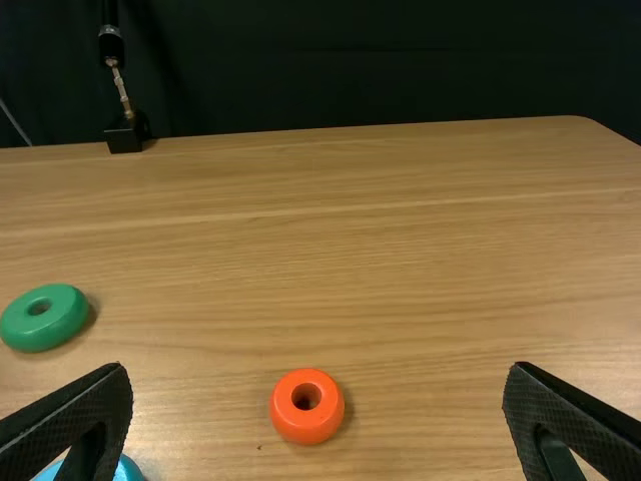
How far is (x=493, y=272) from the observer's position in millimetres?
329

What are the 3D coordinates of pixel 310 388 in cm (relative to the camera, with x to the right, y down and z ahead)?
(-0.2, 8.7, 23.1)

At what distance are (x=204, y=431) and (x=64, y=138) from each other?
2.165ft

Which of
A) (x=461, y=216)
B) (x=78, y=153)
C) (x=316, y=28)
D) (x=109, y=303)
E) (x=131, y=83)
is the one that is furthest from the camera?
(x=131, y=83)

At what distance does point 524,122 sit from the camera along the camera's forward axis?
0.591 m

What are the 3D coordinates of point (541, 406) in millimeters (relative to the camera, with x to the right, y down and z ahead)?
(46, 34, 78)

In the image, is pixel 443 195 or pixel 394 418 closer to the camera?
pixel 394 418

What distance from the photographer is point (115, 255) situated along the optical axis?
0.368m

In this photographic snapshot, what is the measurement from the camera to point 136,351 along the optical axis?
278 mm

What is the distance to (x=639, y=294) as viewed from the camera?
0.995 ft

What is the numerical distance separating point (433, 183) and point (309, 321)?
24.6cm

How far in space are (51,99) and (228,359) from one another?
0.622 metres

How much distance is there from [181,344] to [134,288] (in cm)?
8.2

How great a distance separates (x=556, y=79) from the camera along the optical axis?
0.635m

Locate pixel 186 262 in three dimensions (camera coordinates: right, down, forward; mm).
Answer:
(-117, 18, 356)

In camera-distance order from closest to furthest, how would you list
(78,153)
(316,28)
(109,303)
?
(109,303) → (78,153) → (316,28)

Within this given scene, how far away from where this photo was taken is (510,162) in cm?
48.6

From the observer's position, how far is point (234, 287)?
32.7 cm

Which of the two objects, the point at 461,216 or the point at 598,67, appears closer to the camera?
the point at 461,216

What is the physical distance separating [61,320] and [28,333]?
2.1cm

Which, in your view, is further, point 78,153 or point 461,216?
point 78,153

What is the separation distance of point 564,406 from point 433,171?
0.431m

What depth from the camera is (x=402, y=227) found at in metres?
0.384
